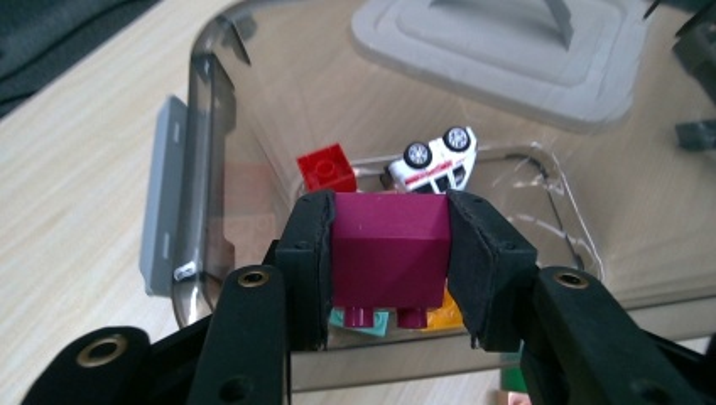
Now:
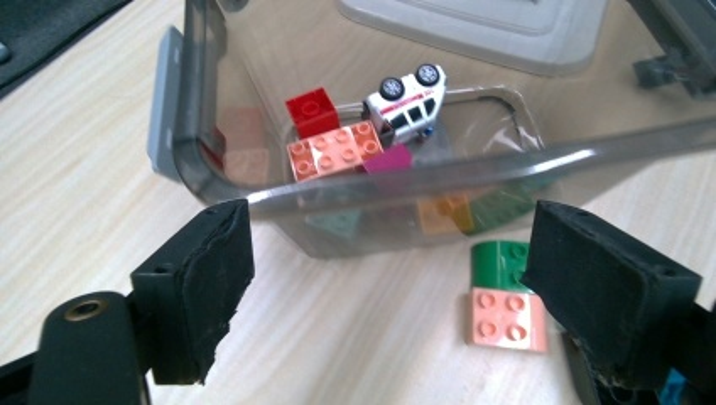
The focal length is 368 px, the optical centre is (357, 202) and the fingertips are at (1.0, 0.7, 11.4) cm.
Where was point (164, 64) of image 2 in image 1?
[162, 144]
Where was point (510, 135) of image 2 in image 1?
[542, 201]
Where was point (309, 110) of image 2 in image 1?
[324, 171]
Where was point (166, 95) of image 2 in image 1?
[164, 186]
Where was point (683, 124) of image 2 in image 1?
out of view
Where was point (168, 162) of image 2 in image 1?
[162, 284]
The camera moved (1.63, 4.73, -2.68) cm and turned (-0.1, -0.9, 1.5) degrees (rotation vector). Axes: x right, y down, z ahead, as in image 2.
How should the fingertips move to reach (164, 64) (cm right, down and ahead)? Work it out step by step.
In image 1: (162, 144)
Lens distortion: small
Without the rotation = (162, 144) rotated by (0.1, 0.9, -1.5) degrees = (168, 149)
Parallax in y = 149 - 64 = 85 px
Pixels from centre = 149 - 202 = -53 px
Depth = (focal length * move down - pixels from centre * move ahead) / parallax = (368 * 4.73 - (-53) * (-2.68)) / 85 = (1740.64 - 142.04) / 85 = 1598.6 / 85 = 18.8 cm
Right of the camera = (x - centre x) * depth / focal length = (164 - 357) * 18.8 / 368 = -9.9 cm
Down from the camera = (y - centre y) * depth / focal length = (64 - 202) * 18.8 / 368 = -7.0 cm
Offset = (right, down, depth) - fingertips = (-9.9, -7.0, 18.8) - (1.0, 0.7, 11.4) = (-10.9, -7.7, 7.4) cm
If I closed now, would that point be between the fingertips? no
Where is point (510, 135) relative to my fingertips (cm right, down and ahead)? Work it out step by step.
In image 1: (542, 201)
Lens distortion: small
Without the rotation = (542, 201) rotated by (0.1, 0.9, -1.5) degrees = (549, 195)
Parallax in y = 195 - 135 = 60 px
Pixels from centre = 195 - 202 = -7 px
Depth = (focal length * move down - pixels from centre * move ahead) / parallax = (368 * 4.73 - (-7) * (-2.68)) / 60 = (1740.64 - 18.76) / 60 = 1721.88 / 60 = 28.7 cm
Right of the camera = (x - centre x) * depth / focal length = (510 - 357) * 28.7 / 368 = 11.9 cm
Down from the camera = (y - centre y) * depth / focal length = (135 - 202) * 28.7 / 368 = -5.2 cm
Offset = (right, down, depth) - fingertips = (11.9, -5.2, 28.7) - (1.0, 0.7, 11.4) = (10.9, -5.9, 17.3) cm
If I closed now, would that point be between the fingertips? no
